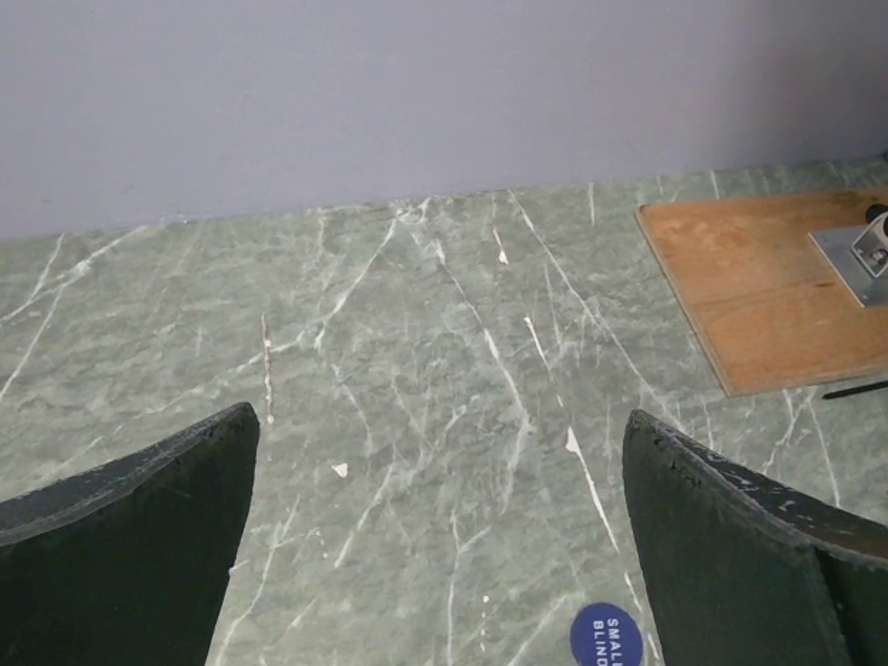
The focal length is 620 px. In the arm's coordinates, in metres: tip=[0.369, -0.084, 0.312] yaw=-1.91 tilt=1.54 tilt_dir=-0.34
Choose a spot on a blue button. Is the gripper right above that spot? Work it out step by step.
Blue button: pixel (607, 639)
Where the gripper would land: (402, 659)
Error right in the image ~ 0.134 m
Error up in the image ~ 0.015 m
Image right, in the arm's axes = (cos(yaw), sin(yaw)) = (cos(-1.91), sin(-1.91)) = (-0.333, -0.943)
Image up, in the arm's axes = (-sin(yaw), cos(yaw)) = (0.943, -0.333)
Move = error right * image right + error up * image up = 0.134 * (-0.333, -0.943) + 0.015 * (0.943, -0.333) = (-0.030, -0.131) m
Target = tip + move = (0.369, -0.084) + (-0.030, -0.131) = (0.339, -0.215) m
Length of the move = sqrt((-0.030)**2 + (-0.131)**2) = 0.134 m
Lined up (within 0.02 m)? 0.134 >= 0.02, so no
